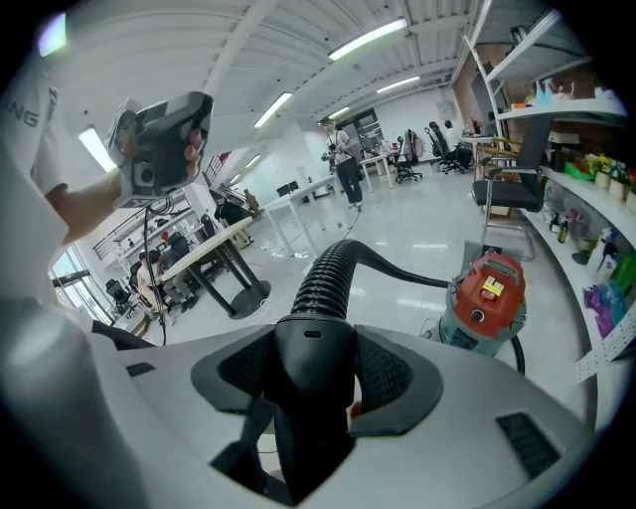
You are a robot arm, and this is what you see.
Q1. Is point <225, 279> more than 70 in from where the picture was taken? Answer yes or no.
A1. yes

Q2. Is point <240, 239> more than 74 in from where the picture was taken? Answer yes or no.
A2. yes

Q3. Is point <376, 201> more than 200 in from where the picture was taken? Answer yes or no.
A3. no

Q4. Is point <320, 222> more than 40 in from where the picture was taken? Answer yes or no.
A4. yes

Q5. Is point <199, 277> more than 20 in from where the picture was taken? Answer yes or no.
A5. yes

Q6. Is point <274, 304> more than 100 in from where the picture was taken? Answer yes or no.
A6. no

